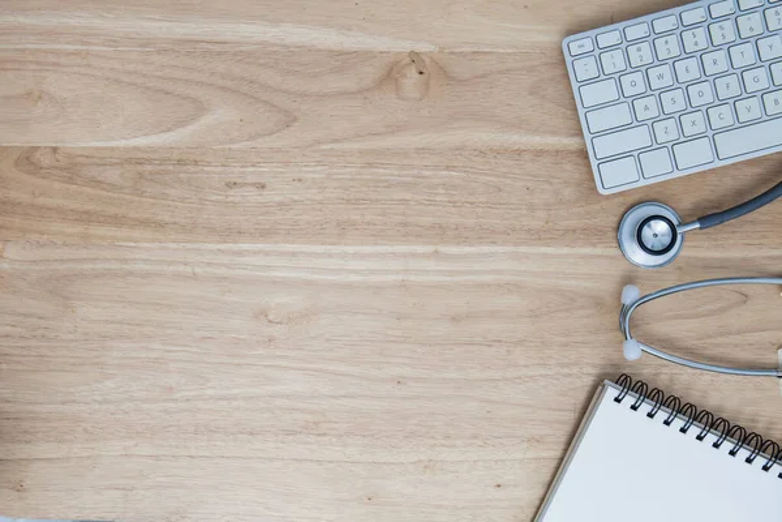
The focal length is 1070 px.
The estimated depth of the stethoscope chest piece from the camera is 741 mm.
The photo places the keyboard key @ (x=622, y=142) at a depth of 734 mm.
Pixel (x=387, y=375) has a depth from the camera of 760 mm.
